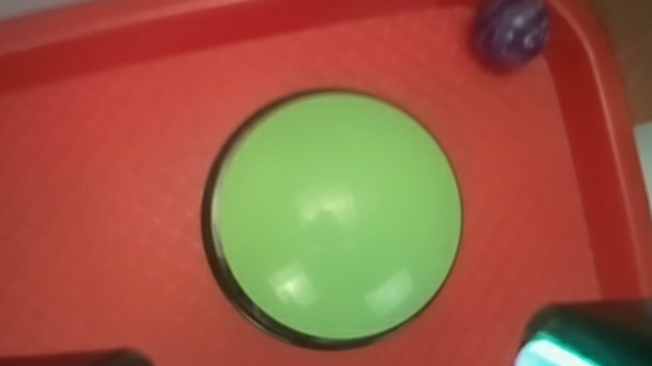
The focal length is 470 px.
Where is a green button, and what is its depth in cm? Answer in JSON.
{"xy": [334, 216], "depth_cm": 12.8}
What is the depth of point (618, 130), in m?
0.160
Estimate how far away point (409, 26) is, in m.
0.165
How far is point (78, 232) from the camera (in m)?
0.148
